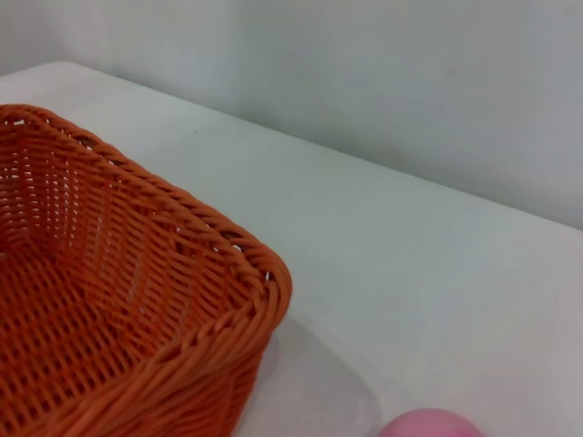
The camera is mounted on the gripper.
Q: distance between the surface at (x=237, y=96) and the surface at (x=525, y=379)? [m] No need to be exact.
Looks like 0.39 m.
Distance from camera: which is greater, the surface at (x=135, y=170) or the surface at (x=9, y=221)?
Farther: the surface at (x=9, y=221)
The surface at (x=278, y=372) is how far from the camera? [m] No need to be exact.
Estimated at 0.27 m.
Let me know the depth of the surface at (x=525, y=379). [m] No need to be exact.
Close to 0.26 m.
Give me the range from the camera to the surface at (x=463, y=338). [m] No need to be exact.
0.28 m.
How far is the surface at (x=544, y=179) from where the picture was taken? [m] No need to be exact.
About 0.38 m from the camera.
How far into the scene is the surface at (x=237, y=96), counting from the camera? [m] No need to be exact.
Maybe 0.55 m.
Say how far the surface at (x=278, y=372) is from the surface at (x=9, y=221). [m] No need to be exact.
I'd say 0.20 m.
